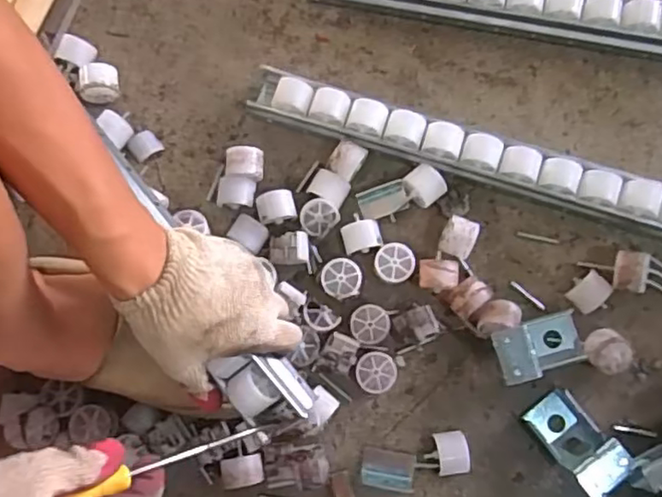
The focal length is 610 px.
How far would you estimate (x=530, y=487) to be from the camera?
530 mm

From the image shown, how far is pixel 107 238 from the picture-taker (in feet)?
1.222

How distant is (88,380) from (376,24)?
0.425 meters

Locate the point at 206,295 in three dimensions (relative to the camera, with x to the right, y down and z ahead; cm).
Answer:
(-8.6, 3.2, 42.4)

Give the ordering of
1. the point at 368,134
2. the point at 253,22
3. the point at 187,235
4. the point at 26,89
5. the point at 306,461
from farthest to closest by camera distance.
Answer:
the point at 253,22, the point at 368,134, the point at 306,461, the point at 187,235, the point at 26,89

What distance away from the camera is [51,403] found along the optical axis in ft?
1.690

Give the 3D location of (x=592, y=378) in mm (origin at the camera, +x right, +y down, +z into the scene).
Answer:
(231, 115, 547)

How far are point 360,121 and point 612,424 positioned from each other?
1.131 ft

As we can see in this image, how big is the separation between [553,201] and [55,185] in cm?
41.9

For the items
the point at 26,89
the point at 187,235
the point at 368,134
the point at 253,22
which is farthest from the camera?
the point at 253,22

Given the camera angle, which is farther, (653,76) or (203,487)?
(653,76)

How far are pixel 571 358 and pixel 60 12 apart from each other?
23.10 inches

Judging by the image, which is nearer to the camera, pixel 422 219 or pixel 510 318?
pixel 510 318

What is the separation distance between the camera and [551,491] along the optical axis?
53.0 cm

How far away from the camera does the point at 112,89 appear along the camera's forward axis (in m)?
0.580

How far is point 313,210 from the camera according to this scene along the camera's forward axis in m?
0.557

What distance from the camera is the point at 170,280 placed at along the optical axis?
1.331 feet

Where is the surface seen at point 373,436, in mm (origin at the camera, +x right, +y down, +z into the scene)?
(37, 165, 539)

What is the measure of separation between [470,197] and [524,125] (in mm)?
92

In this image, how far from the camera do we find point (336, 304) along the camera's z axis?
555 millimetres

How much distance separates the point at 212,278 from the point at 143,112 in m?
0.250

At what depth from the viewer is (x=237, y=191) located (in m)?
0.562
